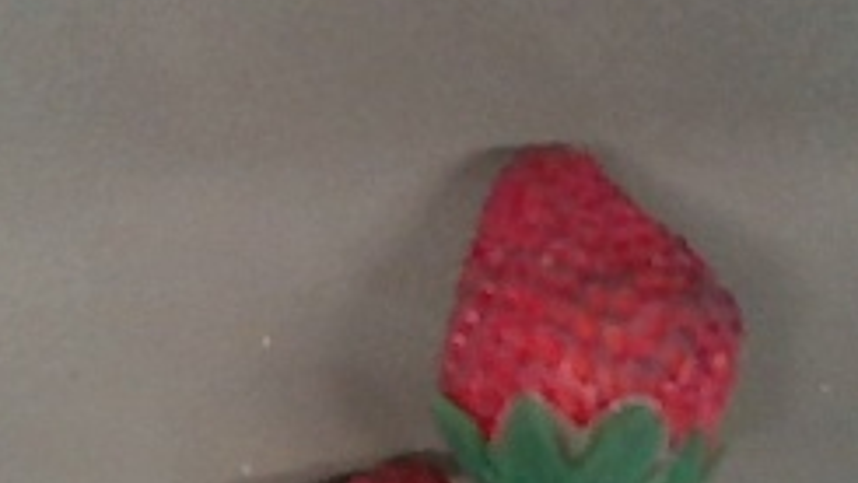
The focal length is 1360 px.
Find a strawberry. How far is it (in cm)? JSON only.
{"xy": [593, 344], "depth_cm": 13.2}
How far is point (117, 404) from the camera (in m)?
0.159
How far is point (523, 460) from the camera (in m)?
0.134
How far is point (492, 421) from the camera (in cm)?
13.5
